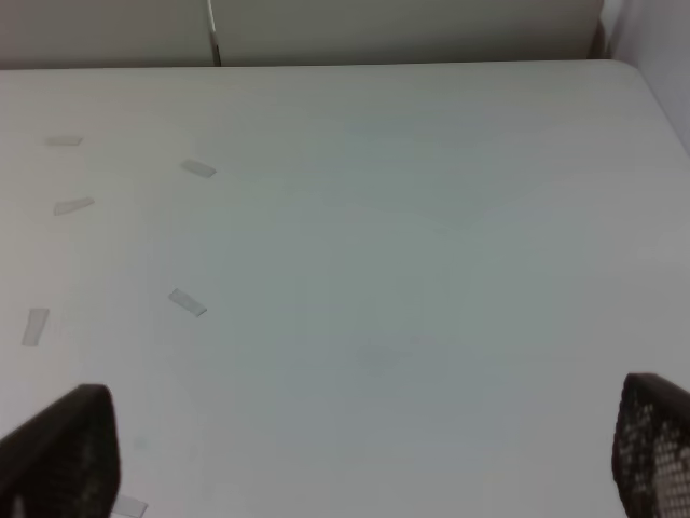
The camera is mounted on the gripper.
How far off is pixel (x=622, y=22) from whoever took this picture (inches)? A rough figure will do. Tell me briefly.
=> 28 inches or so.
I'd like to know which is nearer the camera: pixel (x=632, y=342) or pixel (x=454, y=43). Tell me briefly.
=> Pixel (x=632, y=342) is the nearer one.
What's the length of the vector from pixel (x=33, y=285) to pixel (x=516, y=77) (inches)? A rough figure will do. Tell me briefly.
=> About 19 inches.
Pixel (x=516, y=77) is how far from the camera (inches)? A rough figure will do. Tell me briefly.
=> Estimated at 26 inches.
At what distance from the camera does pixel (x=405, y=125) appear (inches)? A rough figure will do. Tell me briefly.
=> Somewhere near 24 inches.
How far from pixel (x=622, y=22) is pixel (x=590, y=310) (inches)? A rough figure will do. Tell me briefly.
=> Somewhere around 15 inches.
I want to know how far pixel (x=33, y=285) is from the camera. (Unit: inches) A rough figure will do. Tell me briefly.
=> Somewhere near 19 inches.
